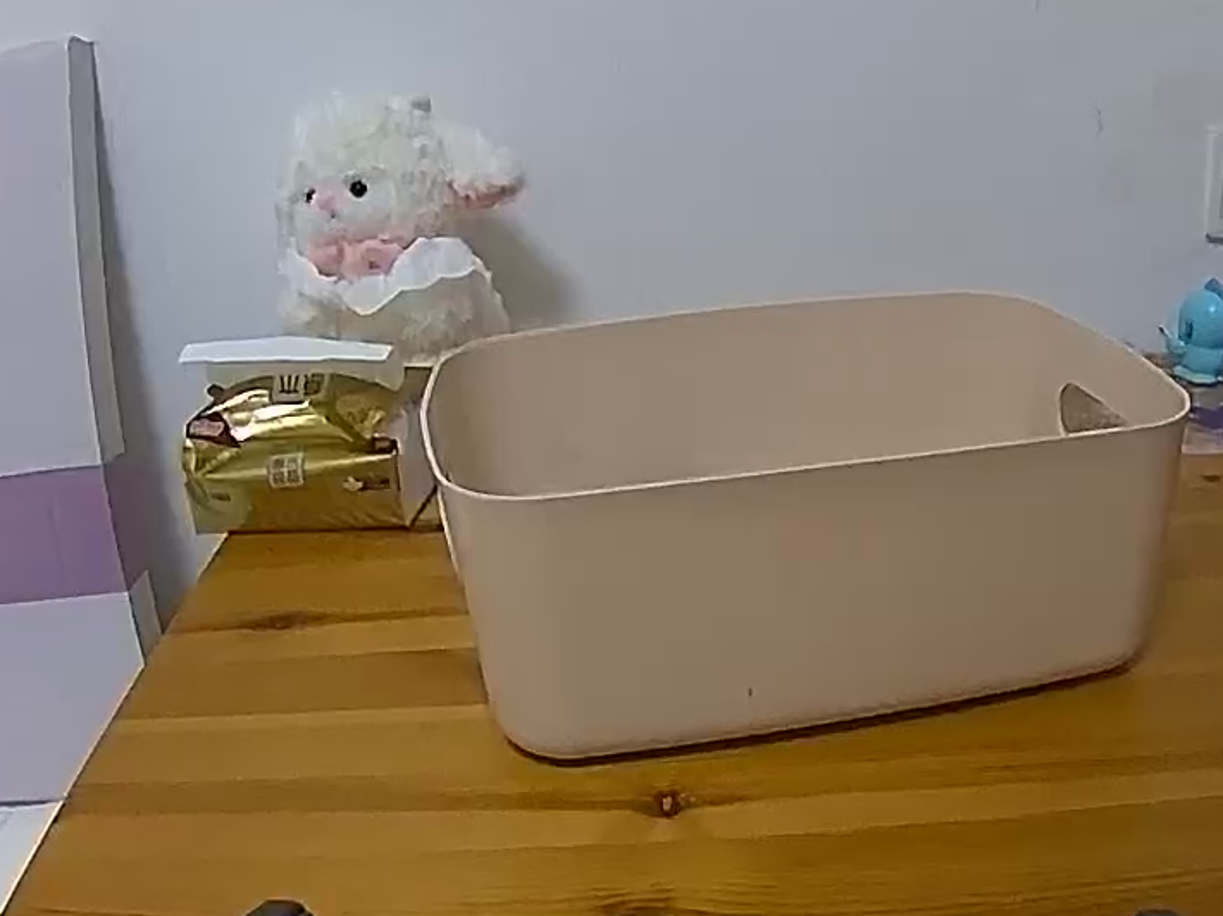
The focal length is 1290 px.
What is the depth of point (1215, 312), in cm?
82.8
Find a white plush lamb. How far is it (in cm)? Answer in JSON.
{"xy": [381, 176], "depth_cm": 72.7}
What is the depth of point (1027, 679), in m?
0.507
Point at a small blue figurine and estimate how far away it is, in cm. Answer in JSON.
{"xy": [1204, 331], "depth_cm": 83.5}
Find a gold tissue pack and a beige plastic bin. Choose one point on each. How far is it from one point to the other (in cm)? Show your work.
Gold tissue pack: pixel (305, 433), depth ≈ 68.6 cm
Beige plastic bin: pixel (717, 526), depth ≈ 43.5 cm
Offset across the image ≈ 24.1 cm
Depth offset = 68.6 − 43.5 = 25.1 cm
Straight-line distance = √(offset across the image² + depth offset²) = √(24.1² + 25.1²) = 34.8 cm
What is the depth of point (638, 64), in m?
0.805
